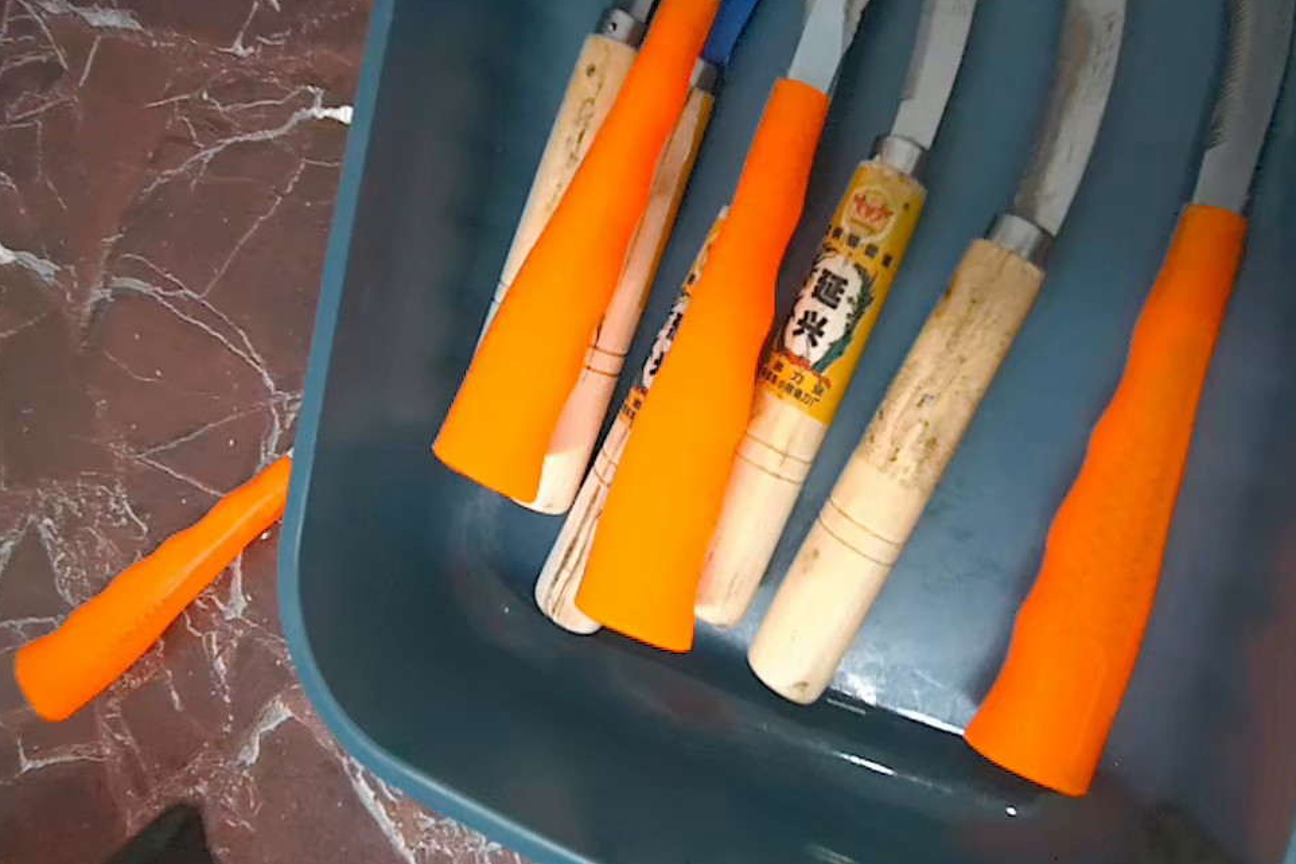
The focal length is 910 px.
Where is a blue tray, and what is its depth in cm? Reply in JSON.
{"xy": [821, 836], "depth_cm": 24.0}
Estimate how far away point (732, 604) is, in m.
0.26
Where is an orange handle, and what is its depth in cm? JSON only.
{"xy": [1081, 623], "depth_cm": 23.2}
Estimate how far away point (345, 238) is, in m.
0.25
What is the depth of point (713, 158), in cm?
28.2
